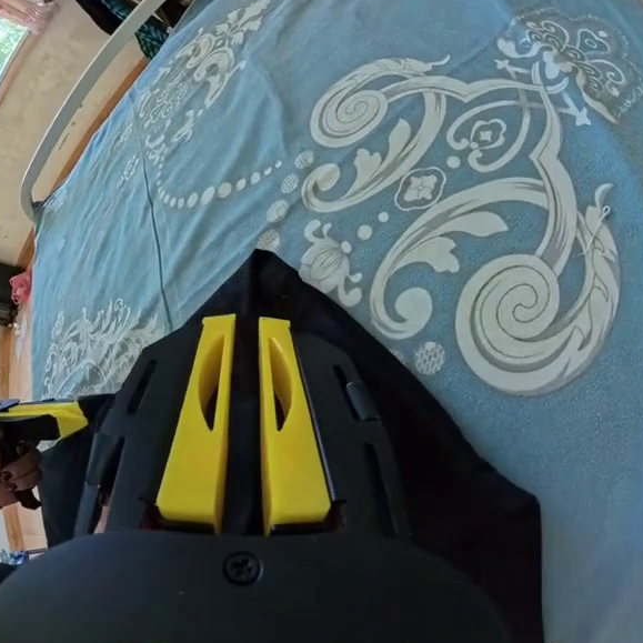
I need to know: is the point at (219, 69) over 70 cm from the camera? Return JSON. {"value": false}
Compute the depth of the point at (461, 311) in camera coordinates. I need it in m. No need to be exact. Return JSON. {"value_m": 0.17}
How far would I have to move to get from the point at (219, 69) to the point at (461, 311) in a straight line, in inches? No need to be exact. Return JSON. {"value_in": 17}
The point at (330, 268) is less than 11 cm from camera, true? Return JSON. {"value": false}
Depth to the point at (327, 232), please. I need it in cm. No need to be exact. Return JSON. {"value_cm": 21}
